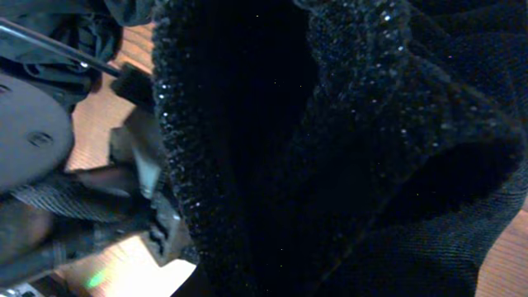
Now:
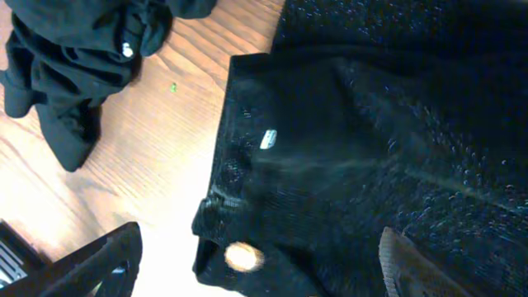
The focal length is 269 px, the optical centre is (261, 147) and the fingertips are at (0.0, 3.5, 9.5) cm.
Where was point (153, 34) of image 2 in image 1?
[104, 43]
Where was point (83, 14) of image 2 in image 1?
[36, 32]
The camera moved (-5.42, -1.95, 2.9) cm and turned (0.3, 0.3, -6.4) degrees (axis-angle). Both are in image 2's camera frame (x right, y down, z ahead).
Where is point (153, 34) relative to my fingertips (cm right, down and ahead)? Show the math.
In image 1: (104, 43)
Lens distortion: small
Without the rotation = (104, 43) rotated by (-0.3, -0.3, 6.4) degrees = (115, 27)
Parallax in x = 115 - 153 = -38 px
Pixels from centre = 115 - 261 = -146 px
Depth = (focal length * move right - pixels from centre * move ahead) / parallax = (269 * (-5.42) - (-146) * 2.9) / (-38) = (-1457.98 - (-423.4)) / (-38) = -1034.58 / (-38) = 27.2 cm
Right of the camera ~ -11.1 cm
Down from the camera ~ -11.5 cm
Offset = (right, down, depth) - fingertips = (-11.1, -11.5, 27.2) - (0.0, 3.5, 9.5) = (-11.1, -15.0, 17.7) cm
Between the fingers? no
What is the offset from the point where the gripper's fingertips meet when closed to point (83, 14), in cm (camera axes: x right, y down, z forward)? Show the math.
In image 1: (36, 32)
Lens distortion: small
Without the rotation = (36, 32) rotated by (-0.3, -0.3, 6.4) degrees = (48, 9)
Parallax in x = 48 - 83 = -35 px
Pixels from centre = 48 - 261 = -213 px
Depth = (focal length * move right - pixels from centre * move ahead) / parallax = (269 * (-5.42) - (-213) * 2.9) / (-35) = (-1457.98 - (-617.7)) / (-35) = -840.28 / (-35) = 24.0 cm
Right of the camera ~ -16.1 cm
Down from the camera ~ -12.0 cm
Offset = (right, down, depth) - fingertips = (-16.1, -12.0, 24.0) - (0.0, 3.5, 9.5) = (-16.1, -15.5, 14.5) cm
Between the fingers? no
